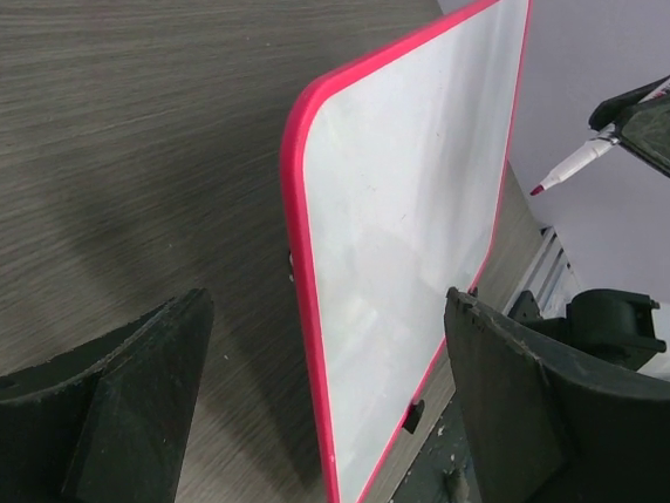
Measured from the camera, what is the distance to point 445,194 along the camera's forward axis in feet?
1.008

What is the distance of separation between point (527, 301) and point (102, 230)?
20.74 inches

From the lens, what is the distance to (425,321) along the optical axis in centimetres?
35.6

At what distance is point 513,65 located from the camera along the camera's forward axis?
1.260ft

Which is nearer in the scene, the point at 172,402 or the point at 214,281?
the point at 172,402

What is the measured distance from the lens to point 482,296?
0.541 m

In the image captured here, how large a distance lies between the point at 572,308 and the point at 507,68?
27.7 centimetres

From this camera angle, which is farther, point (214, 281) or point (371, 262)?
point (214, 281)

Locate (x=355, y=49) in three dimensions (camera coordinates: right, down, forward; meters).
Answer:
(0.022, -0.215, 0.485)

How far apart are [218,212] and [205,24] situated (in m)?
0.152

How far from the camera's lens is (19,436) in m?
0.057

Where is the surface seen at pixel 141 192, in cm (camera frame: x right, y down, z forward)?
(-11.7, -3.5, 27.7)

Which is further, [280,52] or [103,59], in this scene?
[280,52]

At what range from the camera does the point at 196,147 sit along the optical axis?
313mm

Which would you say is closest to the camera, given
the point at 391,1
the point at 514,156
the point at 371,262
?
the point at 371,262

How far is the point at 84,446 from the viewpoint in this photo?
0.236 feet

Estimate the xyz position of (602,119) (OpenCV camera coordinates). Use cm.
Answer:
(13.4, -6.6, 22.6)

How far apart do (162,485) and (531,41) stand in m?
0.746

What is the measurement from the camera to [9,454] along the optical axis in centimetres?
5.6

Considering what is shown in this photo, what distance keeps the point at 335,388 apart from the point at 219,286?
117 millimetres

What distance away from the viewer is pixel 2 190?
22.6cm

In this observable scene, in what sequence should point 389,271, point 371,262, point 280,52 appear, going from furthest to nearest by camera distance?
point 280,52
point 389,271
point 371,262

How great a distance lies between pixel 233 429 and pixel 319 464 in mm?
76
